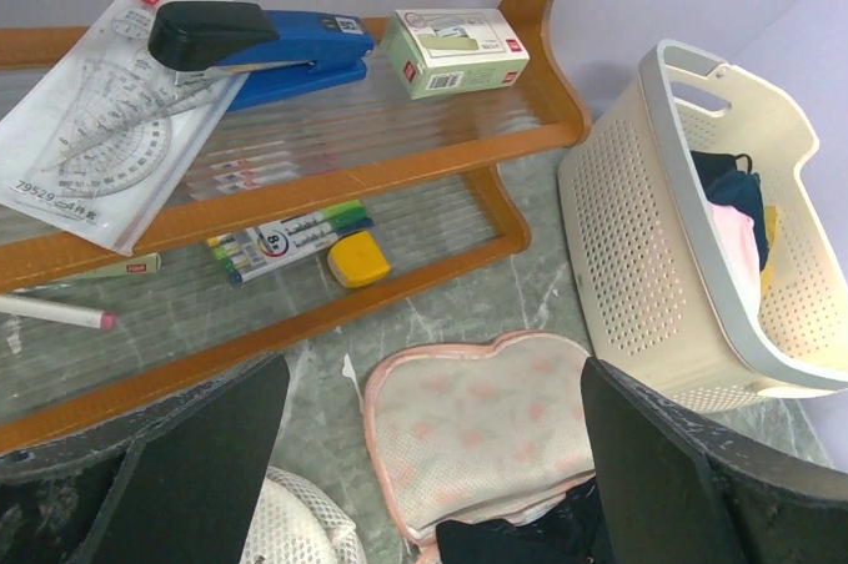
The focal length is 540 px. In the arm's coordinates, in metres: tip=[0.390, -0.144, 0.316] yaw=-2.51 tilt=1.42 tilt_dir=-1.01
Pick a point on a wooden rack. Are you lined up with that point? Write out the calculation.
Wooden rack: pixel (9, 267)
Where the gripper would land if lowered straight down: (282, 495)
Error right in the picture ≈ -0.149 m
Error up in the picture ≈ 0.072 m
Picture right, in the arm's axes = (cos(yaw), sin(yaw)) = (cos(-2.51), sin(-2.51)) = (-0.807, -0.590)
Picture up, in the arm's axes = (-sin(yaw), cos(yaw)) = (0.590, -0.807)
Move = error right × picture right + error up × picture up = -0.149 × (-0.807, -0.590) + 0.072 × (0.590, -0.807) = (0.163, 0.030) m
Goal = tip + move = (0.390, -0.144) + (0.163, 0.030) = (0.553, -0.114) m
Length of the move = √(0.163² + 0.030²) = 0.166 m
Lined up (within 0.02 m)? 0.166 ≥ 0.02, so no
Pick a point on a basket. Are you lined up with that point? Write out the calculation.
Basket: pixel (722, 354)
Where the gripper would land if lowered straight down: (282, 495)
Error right in the picture ≈ 0.326 m
Error up in the picture ≈ 0.129 m
Picture right, in the arm's axes = (cos(yaw), sin(yaw)) = (cos(-2.51), sin(-2.51)) = (-0.807, -0.590)
Picture up, in the arm's axes = (-sin(yaw), cos(yaw)) = (0.590, -0.807)
Move = error right × picture right + error up × picture up = 0.326 × (-0.807, -0.590) + 0.129 × (0.590, -0.807) = (-0.187, -0.296) m
Goal = tip + move = (0.390, -0.144) + (-0.187, -0.296) = (0.203, -0.440) m
Length of the move = √((-0.187)² + (-0.296)²) = 0.350 m
Lined up (within 0.02 m)? 0.350 ≥ 0.02, so no
